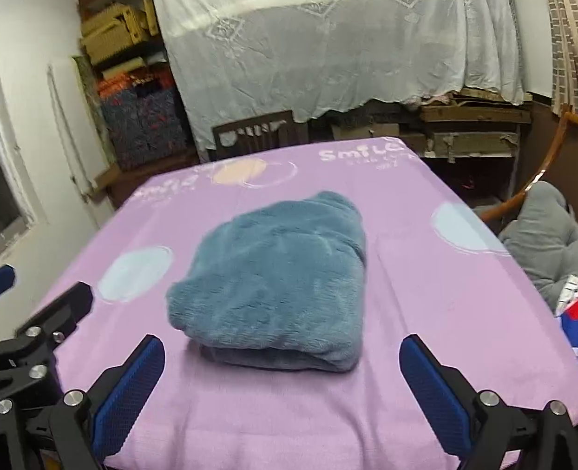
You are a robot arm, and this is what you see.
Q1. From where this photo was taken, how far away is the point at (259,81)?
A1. roughly 1.20 metres

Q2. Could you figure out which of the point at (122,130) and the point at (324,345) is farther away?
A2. the point at (122,130)

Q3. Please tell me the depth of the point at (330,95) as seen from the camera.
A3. roughly 1.25 metres

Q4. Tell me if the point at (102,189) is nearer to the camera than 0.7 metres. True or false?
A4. false

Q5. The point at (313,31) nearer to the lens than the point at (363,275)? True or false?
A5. false

